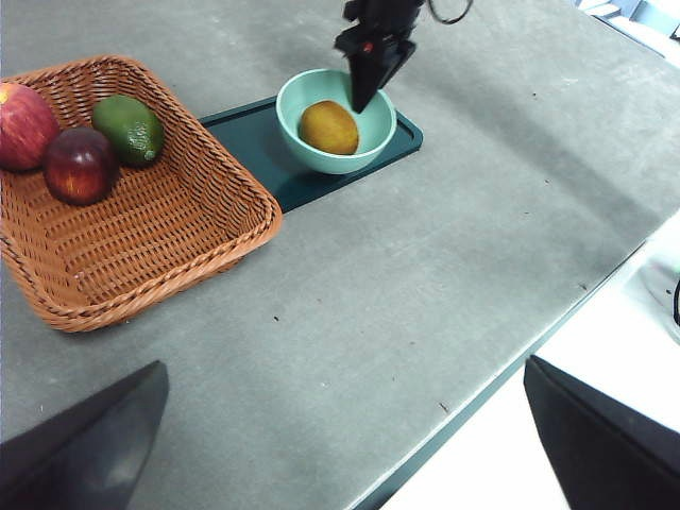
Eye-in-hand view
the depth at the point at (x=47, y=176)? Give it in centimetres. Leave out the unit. 41.7
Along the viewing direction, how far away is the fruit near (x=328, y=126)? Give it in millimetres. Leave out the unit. 509
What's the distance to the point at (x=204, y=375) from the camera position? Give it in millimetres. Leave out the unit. 377
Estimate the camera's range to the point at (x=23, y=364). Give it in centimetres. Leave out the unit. 35.8
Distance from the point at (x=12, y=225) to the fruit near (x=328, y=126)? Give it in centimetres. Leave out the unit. 29.7
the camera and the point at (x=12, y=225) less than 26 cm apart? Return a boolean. false
